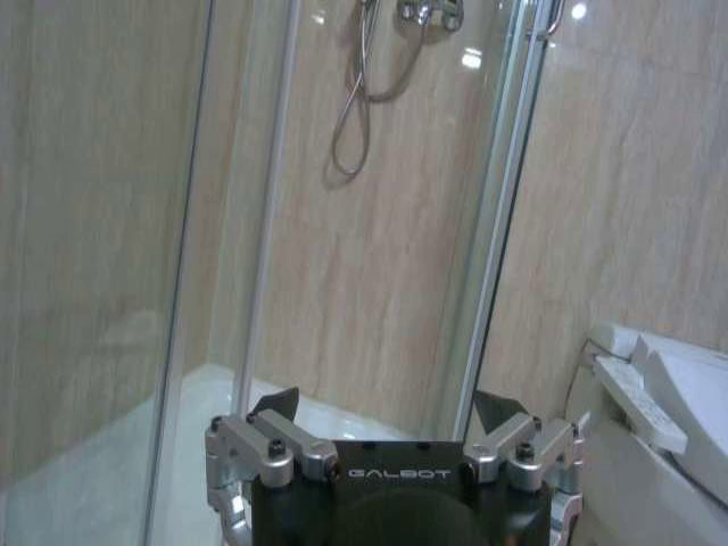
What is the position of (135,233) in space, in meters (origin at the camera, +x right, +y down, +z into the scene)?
(-0.285, -0.040, 0.458)

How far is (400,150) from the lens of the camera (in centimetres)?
112.6

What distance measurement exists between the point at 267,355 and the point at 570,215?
1.00 metres

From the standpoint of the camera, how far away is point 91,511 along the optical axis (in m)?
0.49

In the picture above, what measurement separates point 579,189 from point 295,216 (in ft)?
2.84

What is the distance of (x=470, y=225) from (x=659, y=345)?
0.55 m

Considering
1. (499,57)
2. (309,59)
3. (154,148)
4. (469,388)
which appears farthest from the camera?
(309,59)

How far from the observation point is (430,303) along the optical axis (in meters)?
1.17

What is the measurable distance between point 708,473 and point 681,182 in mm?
620

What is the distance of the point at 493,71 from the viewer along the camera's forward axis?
1.03m

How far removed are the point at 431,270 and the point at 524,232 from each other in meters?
0.29

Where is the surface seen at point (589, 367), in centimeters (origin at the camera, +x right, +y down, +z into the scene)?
(67.1, 20.6, 111.4)

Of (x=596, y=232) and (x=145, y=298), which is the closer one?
(x=145, y=298)

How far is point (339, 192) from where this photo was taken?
1.18 metres

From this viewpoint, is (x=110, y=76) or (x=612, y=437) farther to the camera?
(x=612, y=437)

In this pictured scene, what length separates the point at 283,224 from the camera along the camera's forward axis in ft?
3.96

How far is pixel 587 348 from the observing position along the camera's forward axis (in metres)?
1.12

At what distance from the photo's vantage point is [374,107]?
111.8cm

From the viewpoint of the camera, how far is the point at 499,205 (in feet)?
2.61

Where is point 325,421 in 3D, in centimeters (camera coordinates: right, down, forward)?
(-13.2, 34.4, 118.2)

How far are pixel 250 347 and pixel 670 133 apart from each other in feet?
3.92

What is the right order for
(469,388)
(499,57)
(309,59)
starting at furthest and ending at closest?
1. (309,59)
2. (499,57)
3. (469,388)
